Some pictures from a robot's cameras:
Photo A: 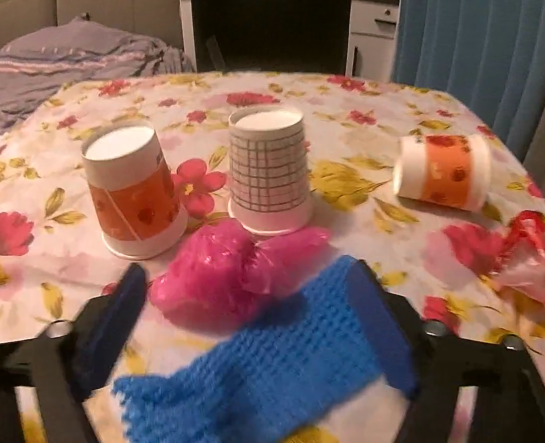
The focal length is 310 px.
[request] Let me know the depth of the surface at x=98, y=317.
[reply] about 3.0 in
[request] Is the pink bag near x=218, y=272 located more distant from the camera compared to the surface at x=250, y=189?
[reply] no
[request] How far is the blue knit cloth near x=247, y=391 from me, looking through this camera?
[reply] about 5.5 in
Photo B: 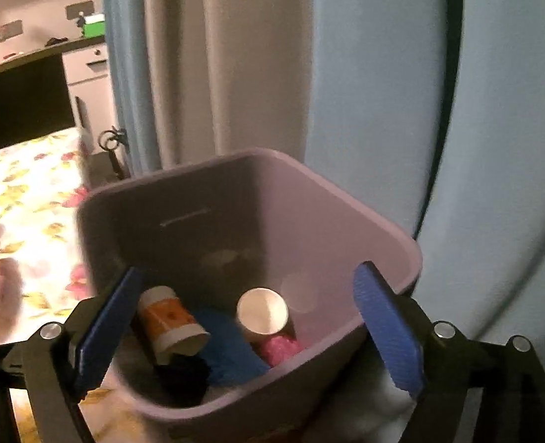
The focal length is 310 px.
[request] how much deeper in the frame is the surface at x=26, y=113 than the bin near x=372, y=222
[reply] about 32.8 in
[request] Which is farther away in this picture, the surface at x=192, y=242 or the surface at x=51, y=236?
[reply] the surface at x=192, y=242
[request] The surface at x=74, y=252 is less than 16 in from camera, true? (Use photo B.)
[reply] yes
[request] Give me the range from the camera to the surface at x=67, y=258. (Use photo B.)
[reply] about 9.9 in
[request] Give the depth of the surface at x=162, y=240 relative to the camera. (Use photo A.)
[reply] about 8.2 in
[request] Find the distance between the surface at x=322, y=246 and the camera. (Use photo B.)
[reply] about 12.9 in
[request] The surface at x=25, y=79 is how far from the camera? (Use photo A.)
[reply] about 38.9 in
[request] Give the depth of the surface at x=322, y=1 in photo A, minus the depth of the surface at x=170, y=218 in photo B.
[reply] 29.7 in
